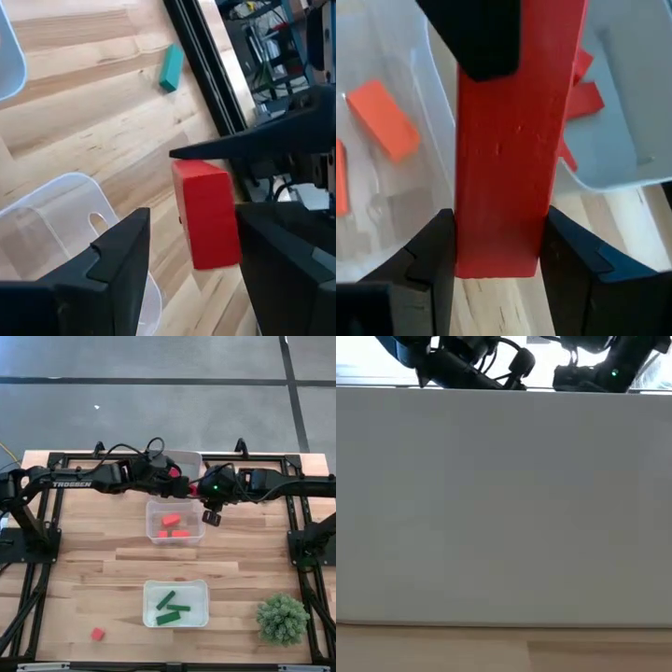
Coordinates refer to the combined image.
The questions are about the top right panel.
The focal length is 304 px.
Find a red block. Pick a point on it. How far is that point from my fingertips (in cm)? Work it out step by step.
Where the fingertips would meet: at (493, 220), depth ≈ 10.9 cm
Red block: at (508, 158), depth ≈ 8.4 cm
Forward = object depth - fingertip depth = 8.4 - 10.9 = -2.5 cm
Right of the fingertips ≈ 0.2 cm
Down from the fingertips ≈ -2.1 cm
Total distance = √(forward² + right² + down²) = √((-2.5)² + 0.2² + (-2.1)²) = 3.3 cm
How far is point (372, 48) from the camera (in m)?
0.290
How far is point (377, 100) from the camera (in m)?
0.244
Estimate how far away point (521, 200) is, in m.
0.089
